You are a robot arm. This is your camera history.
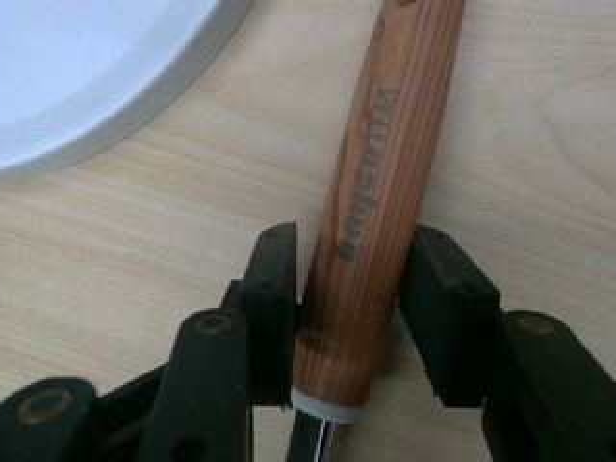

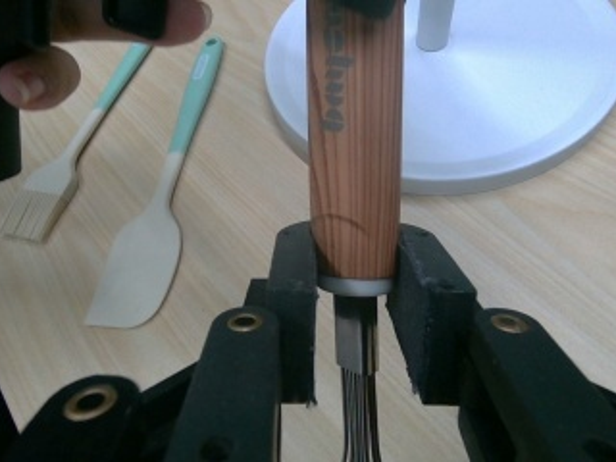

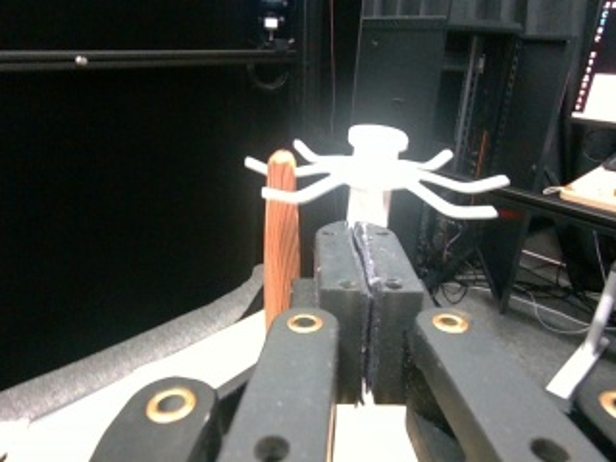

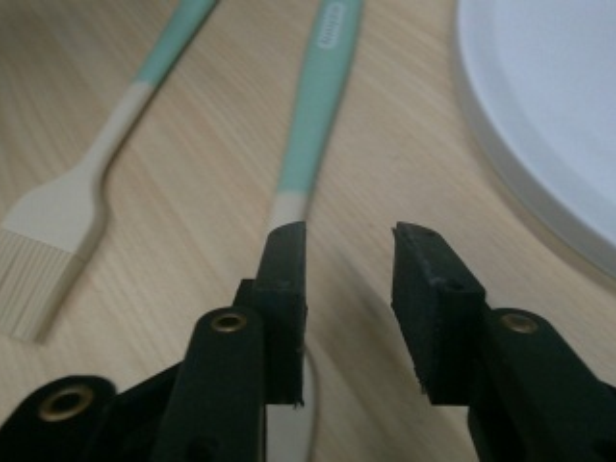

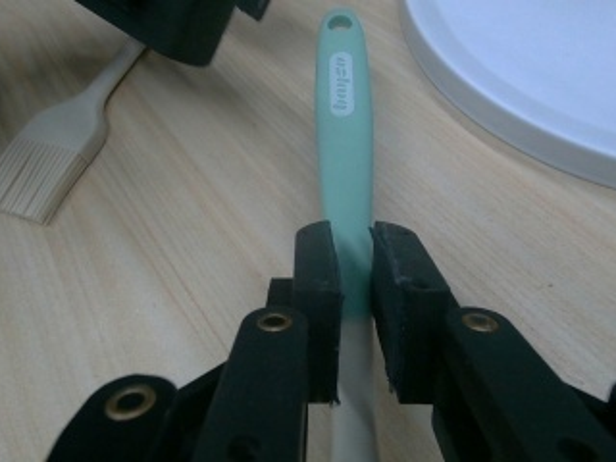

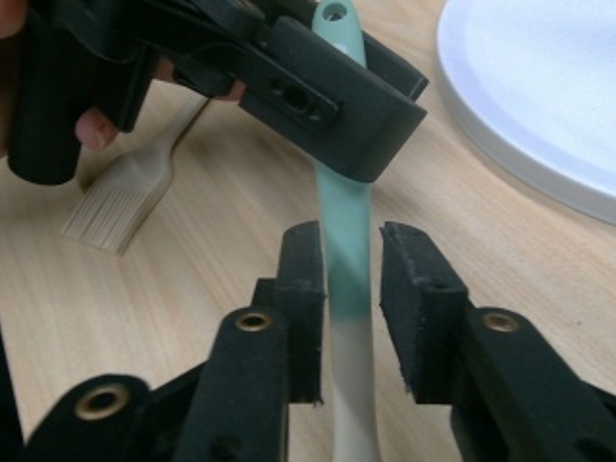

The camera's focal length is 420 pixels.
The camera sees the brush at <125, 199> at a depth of 7 inches.
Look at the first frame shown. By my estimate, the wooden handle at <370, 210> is 3 inches from the camera.
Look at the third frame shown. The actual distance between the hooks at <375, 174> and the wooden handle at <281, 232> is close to 2 inches.
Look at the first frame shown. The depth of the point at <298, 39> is 4 inches.
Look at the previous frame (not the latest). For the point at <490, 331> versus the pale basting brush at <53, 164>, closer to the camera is the point at <490, 331>.
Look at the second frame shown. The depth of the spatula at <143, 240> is 9 inches.
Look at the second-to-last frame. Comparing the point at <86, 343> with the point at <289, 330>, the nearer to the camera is the point at <289, 330>.
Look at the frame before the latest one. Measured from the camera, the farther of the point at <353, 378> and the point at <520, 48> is the point at <520, 48>.
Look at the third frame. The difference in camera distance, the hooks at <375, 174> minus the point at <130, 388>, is -18 inches.
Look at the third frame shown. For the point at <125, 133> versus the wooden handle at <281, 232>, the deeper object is the point at <125, 133>.
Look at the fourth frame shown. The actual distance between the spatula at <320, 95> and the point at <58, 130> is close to 4 inches.
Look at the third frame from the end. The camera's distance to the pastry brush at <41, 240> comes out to 5 inches.
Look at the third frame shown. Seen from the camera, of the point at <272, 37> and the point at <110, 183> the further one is the point at <272, 37>.
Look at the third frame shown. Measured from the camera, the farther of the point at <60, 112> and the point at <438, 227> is the point at <438, 227>.
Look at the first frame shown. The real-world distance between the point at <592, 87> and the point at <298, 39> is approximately 3 inches.
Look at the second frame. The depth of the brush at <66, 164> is 10 inches.
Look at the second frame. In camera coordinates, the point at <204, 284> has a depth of 8 inches.
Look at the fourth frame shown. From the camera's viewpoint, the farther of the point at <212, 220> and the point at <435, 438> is the point at <212, 220>.
